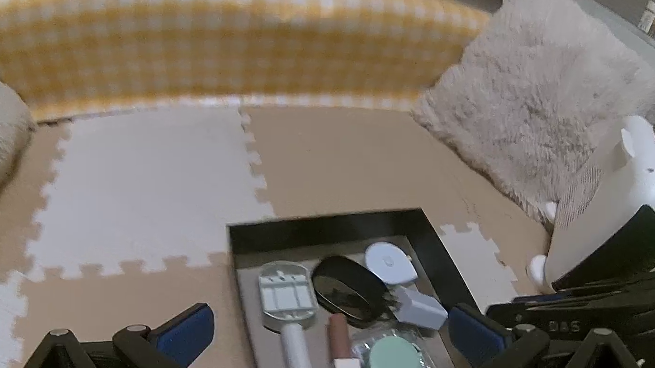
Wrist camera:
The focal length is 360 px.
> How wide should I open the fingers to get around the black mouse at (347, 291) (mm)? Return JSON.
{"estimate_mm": 54}
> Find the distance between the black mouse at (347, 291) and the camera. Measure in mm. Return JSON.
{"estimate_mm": 330}
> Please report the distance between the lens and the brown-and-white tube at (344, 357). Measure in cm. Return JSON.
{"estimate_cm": 28.6}
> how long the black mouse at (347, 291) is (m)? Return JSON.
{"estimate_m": 0.078}
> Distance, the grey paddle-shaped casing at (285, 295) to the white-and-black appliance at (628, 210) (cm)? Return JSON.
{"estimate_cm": 36.1}
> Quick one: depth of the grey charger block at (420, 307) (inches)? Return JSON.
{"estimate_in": 12.3}
